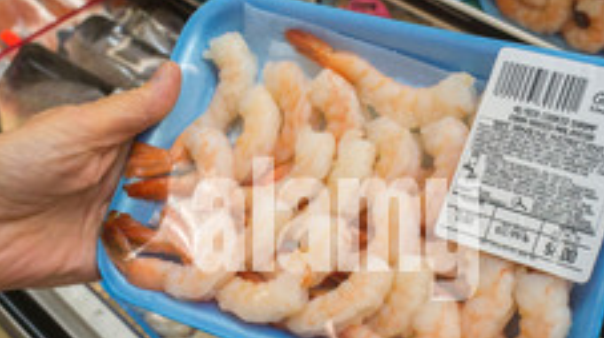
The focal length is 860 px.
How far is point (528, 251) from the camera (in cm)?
33.7
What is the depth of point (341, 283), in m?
0.352
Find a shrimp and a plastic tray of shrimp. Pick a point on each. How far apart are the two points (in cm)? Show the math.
Shrimp: at (392, 89), depth ≈ 37.9 cm
Plastic tray of shrimp: at (328, 219), depth ≈ 36.2 cm
Offset across the image ≈ 6.5 cm
Depth offset = 37.9 − 36.2 = 1.7 cm
Distance = √(offset across the image² + depth offset²) = √(6.5² + 1.7²) = 6.7 cm
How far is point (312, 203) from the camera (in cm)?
36.9
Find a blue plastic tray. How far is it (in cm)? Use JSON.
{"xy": [408, 67], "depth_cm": 38.7}
